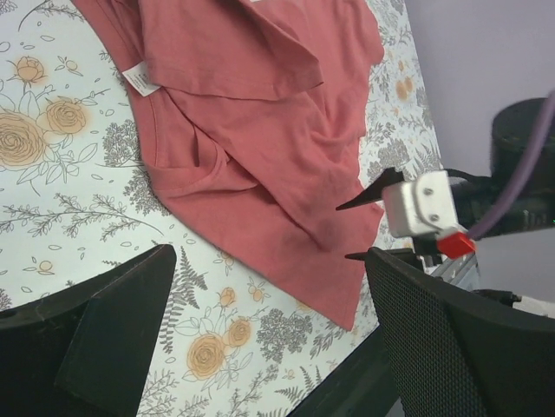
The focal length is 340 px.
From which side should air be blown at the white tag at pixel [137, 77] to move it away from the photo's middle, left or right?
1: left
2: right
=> 2
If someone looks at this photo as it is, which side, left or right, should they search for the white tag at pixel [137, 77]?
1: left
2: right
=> 1
